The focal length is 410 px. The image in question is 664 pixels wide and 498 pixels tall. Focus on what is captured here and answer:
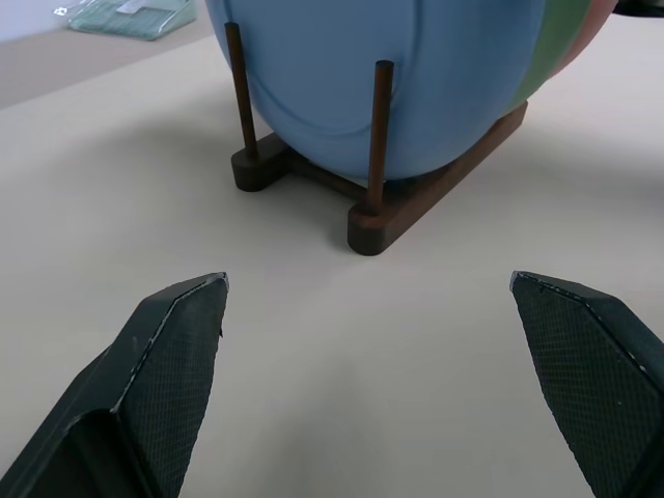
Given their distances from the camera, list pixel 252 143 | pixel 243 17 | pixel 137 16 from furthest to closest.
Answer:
pixel 137 16
pixel 252 143
pixel 243 17

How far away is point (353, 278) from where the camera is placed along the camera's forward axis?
21.0cm

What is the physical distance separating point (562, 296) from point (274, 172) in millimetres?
212

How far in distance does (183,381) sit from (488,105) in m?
0.160

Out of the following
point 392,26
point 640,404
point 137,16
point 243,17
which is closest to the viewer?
point 640,404

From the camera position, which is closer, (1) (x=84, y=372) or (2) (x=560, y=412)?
(1) (x=84, y=372)

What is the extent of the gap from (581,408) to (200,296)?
0.076 m

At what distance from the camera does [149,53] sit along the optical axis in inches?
18.47

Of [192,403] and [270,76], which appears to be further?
[270,76]

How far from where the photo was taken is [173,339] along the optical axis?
0.070 metres

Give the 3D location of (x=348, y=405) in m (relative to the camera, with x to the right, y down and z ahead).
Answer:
(0.006, 0.057, 0.151)

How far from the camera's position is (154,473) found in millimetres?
62

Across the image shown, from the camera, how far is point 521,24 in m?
0.149

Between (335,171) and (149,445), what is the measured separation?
0.195 metres

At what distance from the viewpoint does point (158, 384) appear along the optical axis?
64mm

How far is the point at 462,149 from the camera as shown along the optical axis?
0.201 meters

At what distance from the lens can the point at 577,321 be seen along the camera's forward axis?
0.076m

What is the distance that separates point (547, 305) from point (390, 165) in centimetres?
13.0

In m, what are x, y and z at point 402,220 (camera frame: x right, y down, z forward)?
(0.038, -0.016, 0.226)

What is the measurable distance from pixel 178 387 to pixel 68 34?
640 mm

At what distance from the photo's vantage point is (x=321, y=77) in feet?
0.629

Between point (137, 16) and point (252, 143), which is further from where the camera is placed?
point (137, 16)

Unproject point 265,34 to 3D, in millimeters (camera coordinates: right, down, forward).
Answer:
(-33, -105, 198)
